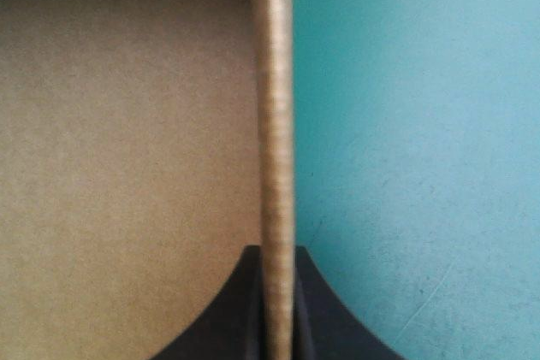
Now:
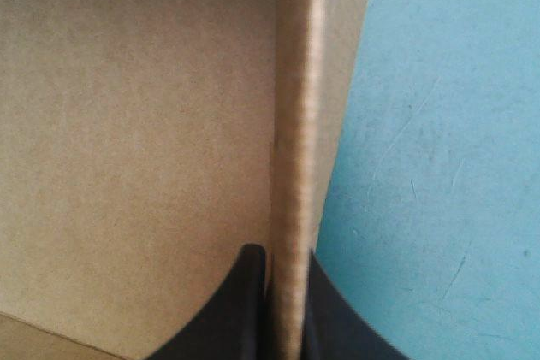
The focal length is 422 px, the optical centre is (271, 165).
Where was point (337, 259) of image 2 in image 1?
out of view
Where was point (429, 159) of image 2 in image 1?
[441, 354]
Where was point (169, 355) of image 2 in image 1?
on the gripper
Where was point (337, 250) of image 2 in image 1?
out of view
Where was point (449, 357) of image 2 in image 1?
out of view
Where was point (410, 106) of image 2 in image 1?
[422, 291]
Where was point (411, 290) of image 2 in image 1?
out of view
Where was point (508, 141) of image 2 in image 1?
[528, 344]
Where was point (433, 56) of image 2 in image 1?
[446, 240]
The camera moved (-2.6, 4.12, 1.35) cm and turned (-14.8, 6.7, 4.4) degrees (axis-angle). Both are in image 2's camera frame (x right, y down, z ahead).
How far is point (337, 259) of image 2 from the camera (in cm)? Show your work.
In image 1: out of view, so can't triangulate
Depth by eye ≈ 28.2 cm
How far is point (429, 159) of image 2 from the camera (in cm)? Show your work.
In image 1: (441, 354)
Lens distortion: small
With the camera's turn undone = (441, 354) rotated by (14.8, -6.7, -4.4) degrees = (385, 220)
Shift in y = 220 − 159 = 61 px
Pixels from centre = 220 − 165 = 55 px
Depth = (focal length × move down − pixels from centre × move ahead) ÷ shift = (422 × 4.12 − 55 × 1.35) ÷ 61 = (1738.64 − 74.25) ÷ 61 = 1664.39 ÷ 61 = 27.3 cm
